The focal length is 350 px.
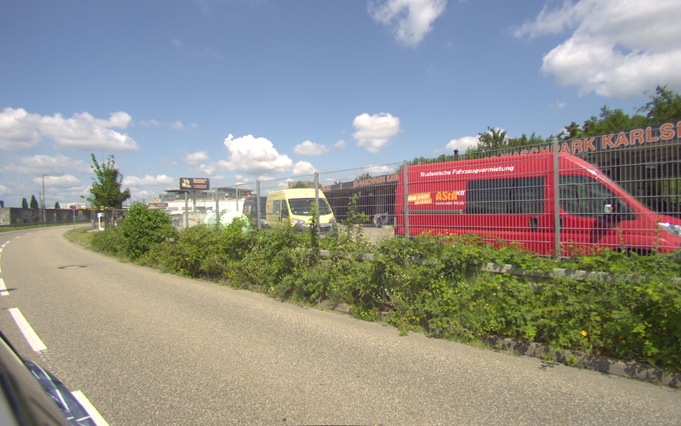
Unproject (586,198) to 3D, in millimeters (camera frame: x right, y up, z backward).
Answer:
(3436, 172, -4838)

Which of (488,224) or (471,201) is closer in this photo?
(471,201)

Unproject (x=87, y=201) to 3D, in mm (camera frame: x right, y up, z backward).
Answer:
(-18510, 786, -26447)

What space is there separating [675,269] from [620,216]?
1.95m

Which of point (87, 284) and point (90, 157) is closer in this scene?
point (87, 284)

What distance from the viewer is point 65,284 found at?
8238 mm

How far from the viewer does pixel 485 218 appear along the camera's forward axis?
6.91 meters

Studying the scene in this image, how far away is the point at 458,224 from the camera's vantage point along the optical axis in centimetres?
715

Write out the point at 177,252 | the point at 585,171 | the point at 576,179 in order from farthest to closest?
1. the point at 177,252
2. the point at 585,171
3. the point at 576,179

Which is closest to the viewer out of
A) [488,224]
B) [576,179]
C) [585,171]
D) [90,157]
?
[576,179]

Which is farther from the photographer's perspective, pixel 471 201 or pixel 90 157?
pixel 90 157

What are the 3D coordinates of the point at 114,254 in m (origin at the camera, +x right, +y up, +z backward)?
(-8.79, -1.65, -14.06)

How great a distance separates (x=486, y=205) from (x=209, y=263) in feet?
20.0

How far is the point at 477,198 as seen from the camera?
230 inches

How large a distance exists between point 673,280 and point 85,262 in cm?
1561

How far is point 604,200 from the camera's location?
5217 millimetres

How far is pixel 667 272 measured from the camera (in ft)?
11.2

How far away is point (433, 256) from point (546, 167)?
9.17ft

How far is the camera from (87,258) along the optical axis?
14.2 meters

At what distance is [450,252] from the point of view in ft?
15.2

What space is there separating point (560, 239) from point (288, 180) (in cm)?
620

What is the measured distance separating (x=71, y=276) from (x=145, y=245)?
2.24m

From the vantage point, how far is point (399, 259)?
522 cm
